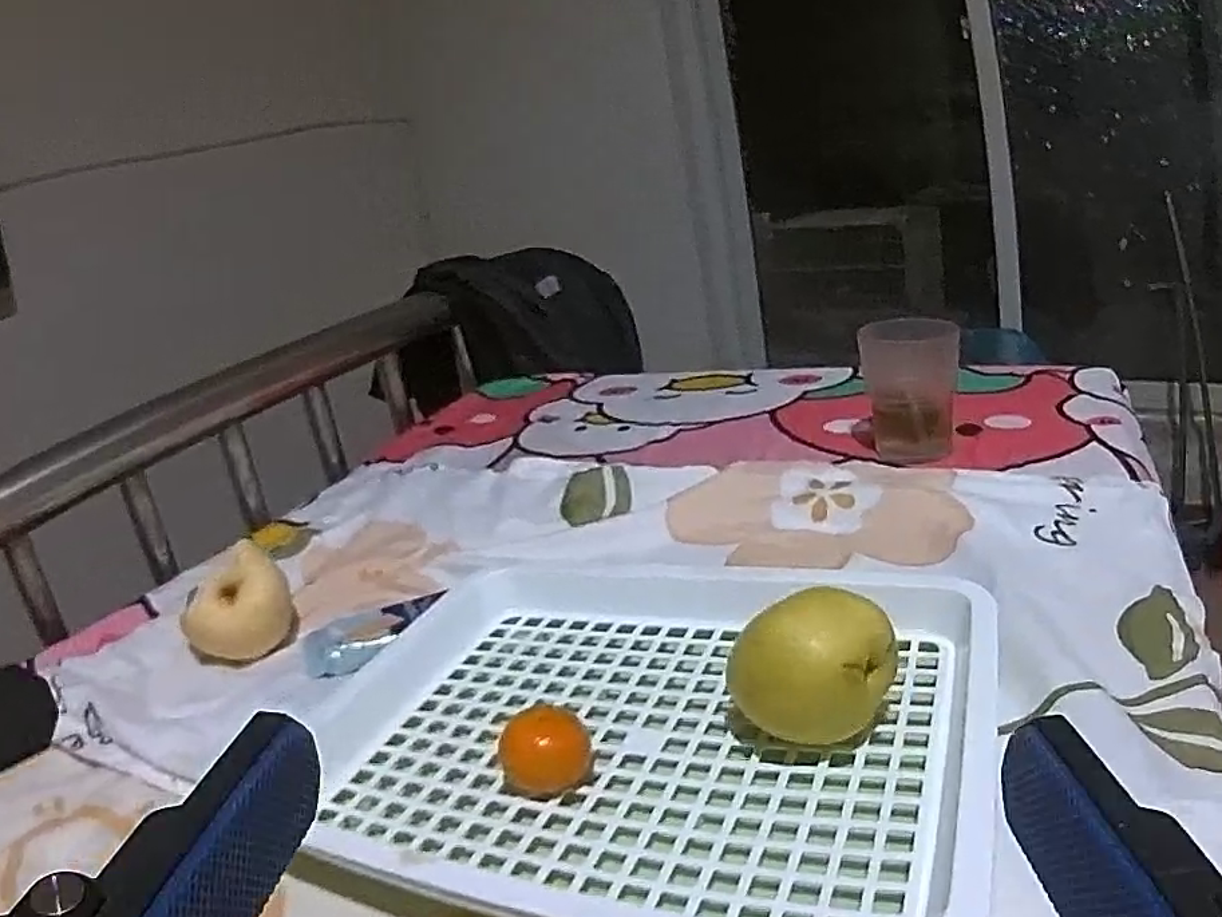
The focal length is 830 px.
Tell me the distance between the white slotted tray at 968,661 and the bitten pale apple at 238,615.
[1] 85.0 centimeters
[2] 44.0 centimeters
2
Please check if the yellow-green pear at 810,664's width goes beyond 3.7 centimeters.
[1] No
[2] Yes
2
Distance from camera: which is greater, the small orange at 546,748 or the plastic cup at 908,390?
[1] the plastic cup
[2] the small orange
1
